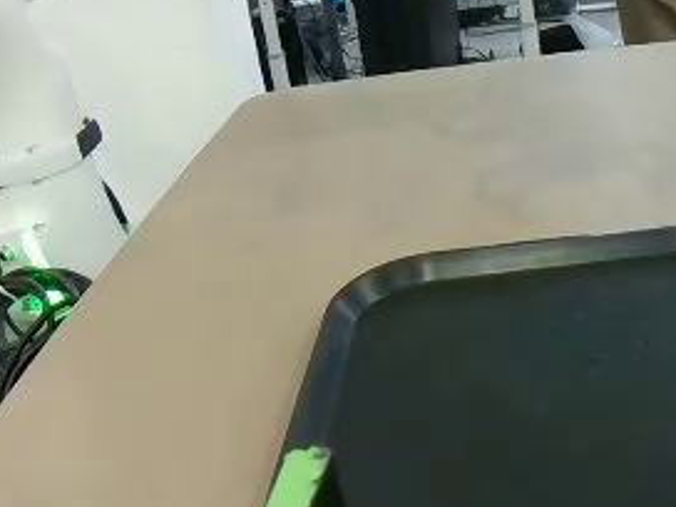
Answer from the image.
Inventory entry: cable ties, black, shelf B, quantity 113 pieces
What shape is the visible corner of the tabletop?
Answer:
Slightly rounded
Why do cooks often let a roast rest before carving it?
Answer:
Resting helps the meat hold on to more of its juices when it is cut.
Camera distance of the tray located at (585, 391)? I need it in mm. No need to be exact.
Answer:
It's roughly 404 mm from the lens.
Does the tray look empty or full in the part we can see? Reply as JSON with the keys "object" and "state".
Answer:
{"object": "tray", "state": "empty"}
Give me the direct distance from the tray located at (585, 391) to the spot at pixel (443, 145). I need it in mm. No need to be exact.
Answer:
They're about 353 mm apart.
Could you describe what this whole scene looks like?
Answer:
A dark tray with a raised rim rests on a tan tabletop, with a bit of bright green at the bottom edge of the view. To the left is white equipment with dark cables and a glowing green light. Beyond the table there is a white surface and a cluttered background with metal posts and dark items.
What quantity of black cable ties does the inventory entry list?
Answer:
The entry lists 113 pieces of black cable ties.
